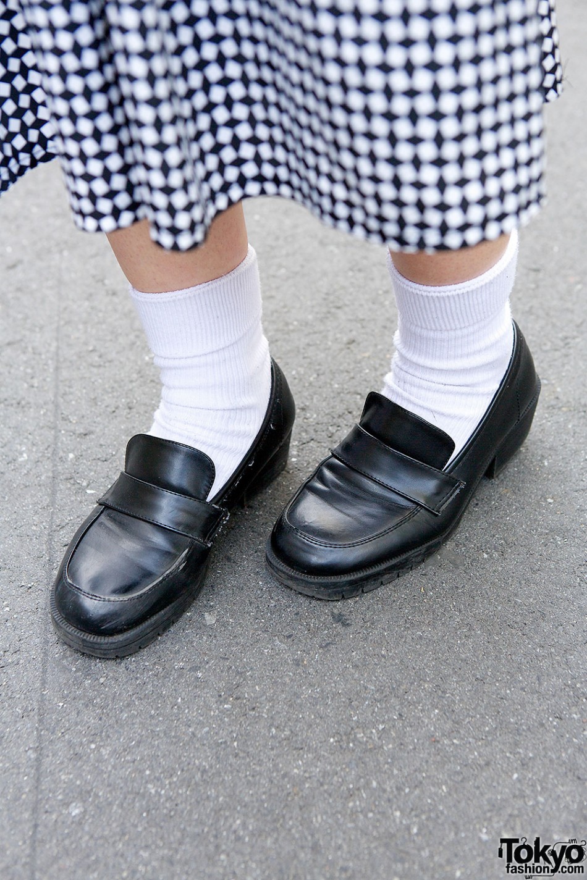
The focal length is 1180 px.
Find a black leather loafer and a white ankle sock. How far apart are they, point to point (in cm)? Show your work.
Black leather loafer: at (156, 536), depth ≈ 75.7 cm
White ankle sock: at (211, 365), depth ≈ 76.9 cm
Offset across the image ≈ 11.6 cm
Depth offset = 76.9 − 75.7 = 1.2 cm
Distance = √(offset across the image² + depth offset²) = √(11.6² + 1.2²) = 11.7 cm
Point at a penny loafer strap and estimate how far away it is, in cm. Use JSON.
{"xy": [397, 471], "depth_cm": 77.2}
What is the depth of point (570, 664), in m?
0.740
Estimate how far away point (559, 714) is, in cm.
71.4
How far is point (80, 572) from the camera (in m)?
0.751
